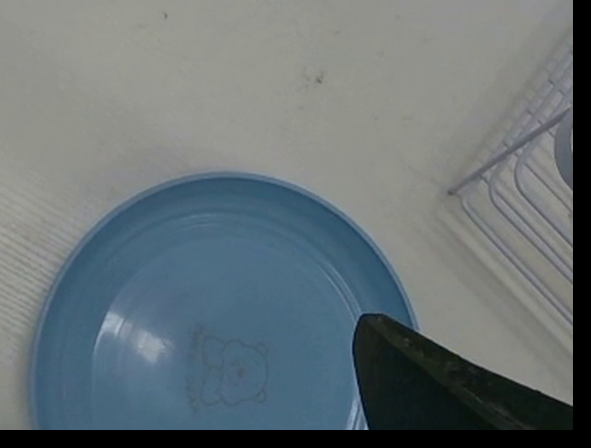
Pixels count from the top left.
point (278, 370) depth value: 335 millimetres
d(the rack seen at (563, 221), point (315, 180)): 171 millimetres
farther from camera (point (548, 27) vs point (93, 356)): point (548, 27)
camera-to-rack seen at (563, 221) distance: 441 millimetres
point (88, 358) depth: 296 millimetres
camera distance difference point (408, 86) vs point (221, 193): 83 millimetres
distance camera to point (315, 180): 374 millimetres
